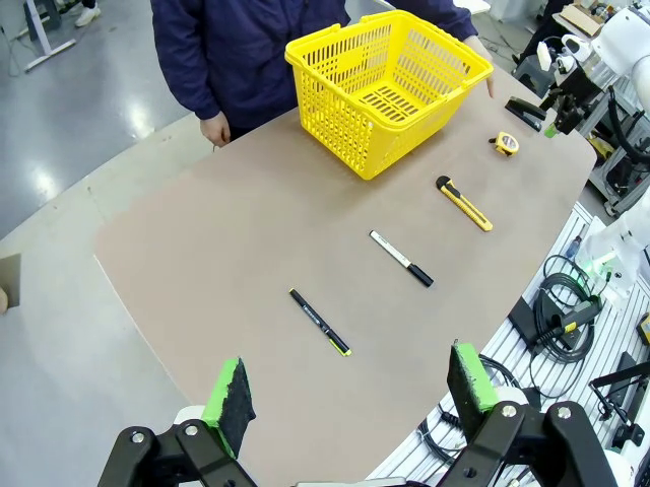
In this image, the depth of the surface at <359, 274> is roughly 595 mm.
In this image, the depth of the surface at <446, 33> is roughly 658 mm.
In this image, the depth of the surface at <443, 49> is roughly 679 mm.
